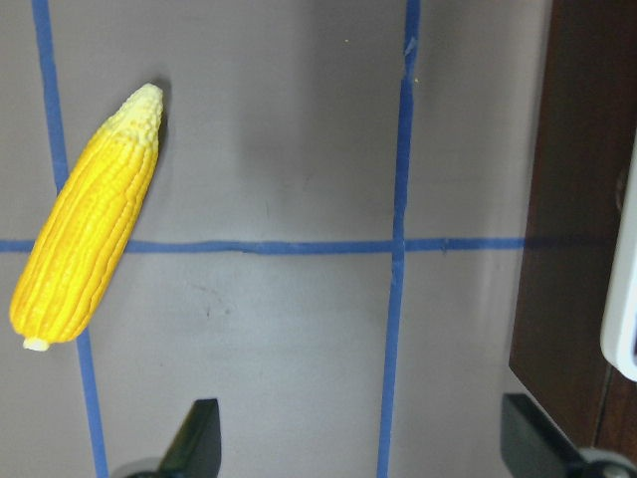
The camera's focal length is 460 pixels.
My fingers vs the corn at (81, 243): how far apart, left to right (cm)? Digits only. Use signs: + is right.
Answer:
-15.8
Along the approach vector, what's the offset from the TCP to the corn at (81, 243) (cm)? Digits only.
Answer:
12.2
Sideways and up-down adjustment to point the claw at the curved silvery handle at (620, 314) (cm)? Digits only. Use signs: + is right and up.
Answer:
+13.8, +1.2
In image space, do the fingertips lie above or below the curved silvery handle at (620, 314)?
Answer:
below
